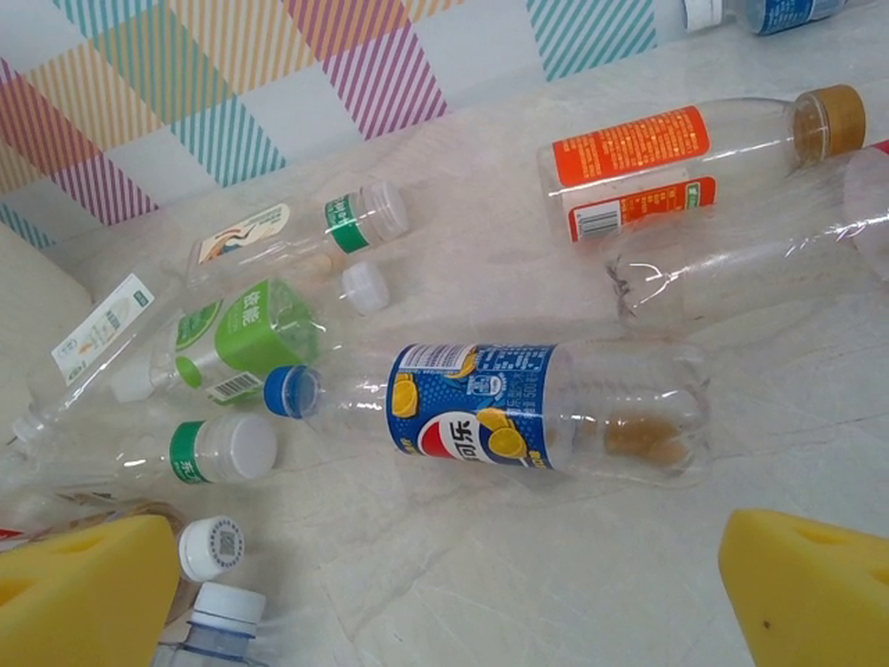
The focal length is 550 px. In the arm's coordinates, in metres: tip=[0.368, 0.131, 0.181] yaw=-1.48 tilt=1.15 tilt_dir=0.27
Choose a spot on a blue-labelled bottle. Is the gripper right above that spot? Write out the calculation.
Blue-labelled bottle: at (479, 403)
Where the gripper would land: (604, 661)
Offset right in the picture ≈ -0.028 m
Offset up in the picture ≈ 0.092 m
Picture right, in the arm's axes = (cos(yaw), sin(yaw)) = (cos(-1.48), sin(-1.48)) = (0.091, -0.996)
Picture up, in the arm's axes = (-sin(yaw), cos(yaw)) = (0.996, 0.091)
Move = offset right × picture right + offset up × picture up = -0.028 × (0.091, -0.996) + 0.092 × (0.996, 0.091) = (0.089, 0.036) m
Goal = tip + move = (0.368, 0.131) + (0.089, 0.036) = (0.457, 0.167) m
Distance to move = √(0.089² + 0.036²) = 0.096 m
Lined up (within 0.02 m)? 0.096 ≥ 0.02, so no
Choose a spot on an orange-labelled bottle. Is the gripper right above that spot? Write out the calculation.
Orange-labelled bottle: at (632, 160)
Where the gripper would land: (604, 661)
Offset right in the picture ≈ 0.064 m
Offset up in the picture ≈ 0.214 m
Picture right, in the arm's axes = (cos(yaw), sin(yaw)) = (cos(-1.48), sin(-1.48)) = (0.091, -0.996)
Picture up, in the arm's axes = (-sin(yaw), cos(yaw)) = (0.996, 0.091)
Move = offset right × picture right + offset up × picture up = 0.064 × (0.091, -0.996) + 0.214 × (0.996, 0.091) = (0.219, -0.044) m
Goal = tip + move = (0.368, 0.131) + (0.219, -0.044) = (0.587, 0.087) m
Distance to move = √(0.219² + (-0.044)²) = 0.223 m
Lined up (within 0.02 m)? 0.223 ≥ 0.02, so no
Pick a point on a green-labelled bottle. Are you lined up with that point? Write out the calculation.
Green-labelled bottle: at (243, 334)
Where the gripper would land: (604, 661)
Offset right in the picture ≈ -0.178 m
Offset up in the picture ≈ 0.177 m
Picture right, in the arm's axes = (cos(yaw), sin(yaw)) = (cos(-1.48), sin(-1.48)) = (0.091, -0.996)
Picture up, in the arm's axes = (-sin(yaw), cos(yaw)) = (0.996, 0.091)
Move = offset right × picture right + offset up × picture up = -0.178 × (0.091, -0.996) + 0.177 × (0.996, 0.091) = (0.160, 0.193) m
Goal = tip + move = (0.368, 0.131) + (0.160, 0.193) = (0.528, 0.324) m
Distance to move = √(0.160² + 0.193²) = 0.251 m
Lined up (within 0.02 m)? 0.251 ≥ 0.02, so no
